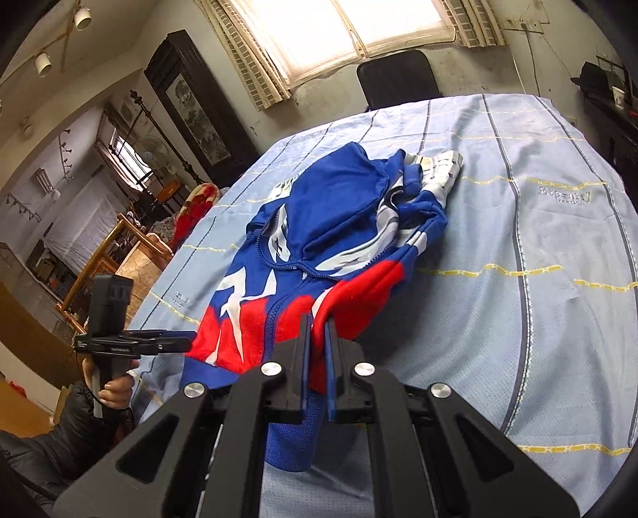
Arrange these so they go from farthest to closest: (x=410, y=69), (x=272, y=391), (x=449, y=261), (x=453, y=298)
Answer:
(x=410, y=69) → (x=449, y=261) → (x=453, y=298) → (x=272, y=391)

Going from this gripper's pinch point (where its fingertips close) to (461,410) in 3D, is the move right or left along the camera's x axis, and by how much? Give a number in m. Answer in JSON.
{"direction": "right", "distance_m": 0.042}

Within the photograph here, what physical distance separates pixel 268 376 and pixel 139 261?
1092 mm

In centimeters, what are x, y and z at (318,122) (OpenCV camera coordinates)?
(1.4, -95.9, 150.4)

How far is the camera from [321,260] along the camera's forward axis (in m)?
0.310

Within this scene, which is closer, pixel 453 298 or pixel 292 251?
pixel 453 298

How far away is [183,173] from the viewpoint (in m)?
2.281

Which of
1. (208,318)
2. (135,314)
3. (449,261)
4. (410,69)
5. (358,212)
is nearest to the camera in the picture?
(449,261)

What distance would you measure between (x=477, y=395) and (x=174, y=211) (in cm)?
353.7

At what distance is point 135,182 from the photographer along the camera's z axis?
9.784 ft

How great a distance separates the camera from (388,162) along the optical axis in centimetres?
33.7

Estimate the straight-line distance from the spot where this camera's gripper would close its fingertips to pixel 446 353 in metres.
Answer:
0.121

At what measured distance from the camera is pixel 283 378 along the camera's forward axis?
0.245ft

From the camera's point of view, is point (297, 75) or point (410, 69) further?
point (297, 75)

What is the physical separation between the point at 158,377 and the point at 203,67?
2.039 metres

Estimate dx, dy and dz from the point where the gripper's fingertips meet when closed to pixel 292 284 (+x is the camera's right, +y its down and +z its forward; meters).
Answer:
(-0.031, -0.009, 0.179)

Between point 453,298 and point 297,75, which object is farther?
point 297,75

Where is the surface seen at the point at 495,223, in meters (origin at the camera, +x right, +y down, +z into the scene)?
(0.200, -0.043, 0.220)

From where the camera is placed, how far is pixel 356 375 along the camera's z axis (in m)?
0.075

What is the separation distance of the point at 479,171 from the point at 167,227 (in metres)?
2.807

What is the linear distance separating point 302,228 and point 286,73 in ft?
5.289

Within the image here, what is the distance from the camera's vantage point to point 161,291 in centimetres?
51.1

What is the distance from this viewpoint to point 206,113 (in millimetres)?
1542

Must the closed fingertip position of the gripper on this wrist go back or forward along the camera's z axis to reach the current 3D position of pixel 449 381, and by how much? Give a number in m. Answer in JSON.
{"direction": "forward", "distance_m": 0.026}

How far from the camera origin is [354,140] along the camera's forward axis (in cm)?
55.8

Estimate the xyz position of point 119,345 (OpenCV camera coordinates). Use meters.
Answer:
(-0.227, 0.097, 0.206)

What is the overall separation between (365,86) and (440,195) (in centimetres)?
128.9
